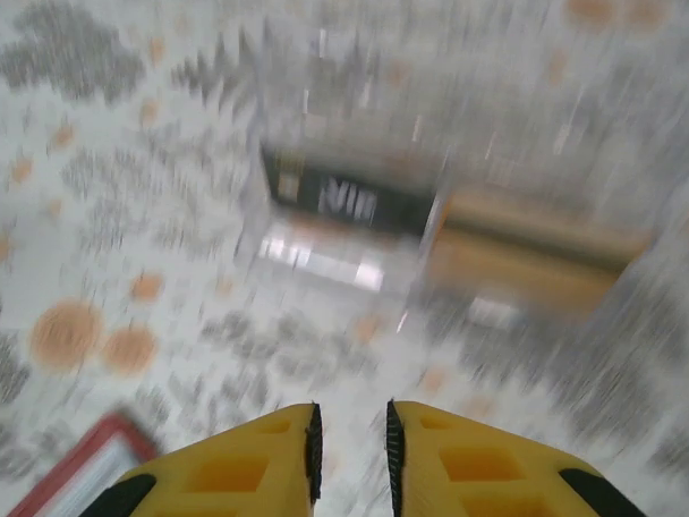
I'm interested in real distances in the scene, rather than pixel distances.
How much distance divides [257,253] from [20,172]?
18.1cm

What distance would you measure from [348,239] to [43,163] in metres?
0.221

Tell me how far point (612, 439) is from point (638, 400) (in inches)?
1.06

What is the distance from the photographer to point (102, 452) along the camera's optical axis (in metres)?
0.233

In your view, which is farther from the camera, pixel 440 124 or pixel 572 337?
pixel 440 124

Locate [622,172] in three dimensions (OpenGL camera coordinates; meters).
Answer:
(0.184, 0.057, -0.288)

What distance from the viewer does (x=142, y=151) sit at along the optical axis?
307mm

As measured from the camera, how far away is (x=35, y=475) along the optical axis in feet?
0.789

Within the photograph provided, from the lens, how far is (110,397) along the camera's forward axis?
0.830ft

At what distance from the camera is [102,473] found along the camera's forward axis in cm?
23.0

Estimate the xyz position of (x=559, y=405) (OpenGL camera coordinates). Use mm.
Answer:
(119, -81, -242)

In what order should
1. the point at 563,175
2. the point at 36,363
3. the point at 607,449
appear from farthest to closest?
1. the point at 563,175
2. the point at 36,363
3. the point at 607,449

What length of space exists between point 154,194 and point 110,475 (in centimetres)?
16.9

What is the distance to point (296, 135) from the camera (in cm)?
30.7

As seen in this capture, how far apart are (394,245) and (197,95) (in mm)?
189

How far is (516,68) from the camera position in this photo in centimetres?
31.9

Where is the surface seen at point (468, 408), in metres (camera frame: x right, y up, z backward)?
(0.069, -0.083, -0.244)

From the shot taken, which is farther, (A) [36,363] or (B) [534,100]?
(B) [534,100]

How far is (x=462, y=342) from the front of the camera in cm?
25.6

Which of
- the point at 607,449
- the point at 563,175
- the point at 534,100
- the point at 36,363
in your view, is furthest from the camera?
the point at 534,100

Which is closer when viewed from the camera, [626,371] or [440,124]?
[626,371]

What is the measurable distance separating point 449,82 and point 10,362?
33.7 cm

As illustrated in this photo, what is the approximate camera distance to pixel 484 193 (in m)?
0.204
